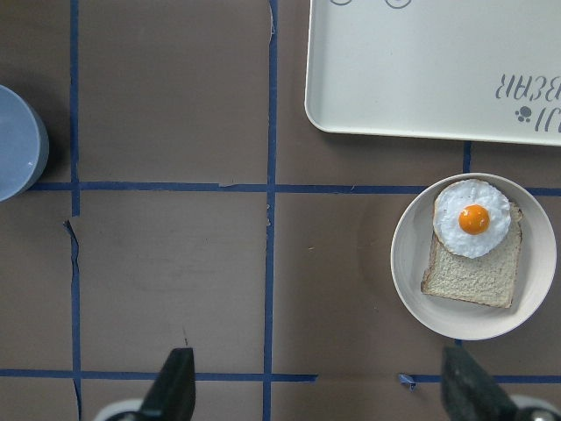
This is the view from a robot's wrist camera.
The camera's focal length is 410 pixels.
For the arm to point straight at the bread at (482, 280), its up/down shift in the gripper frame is 60 mm down.
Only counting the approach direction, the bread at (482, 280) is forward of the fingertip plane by 327 mm.
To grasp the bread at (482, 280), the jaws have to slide right.
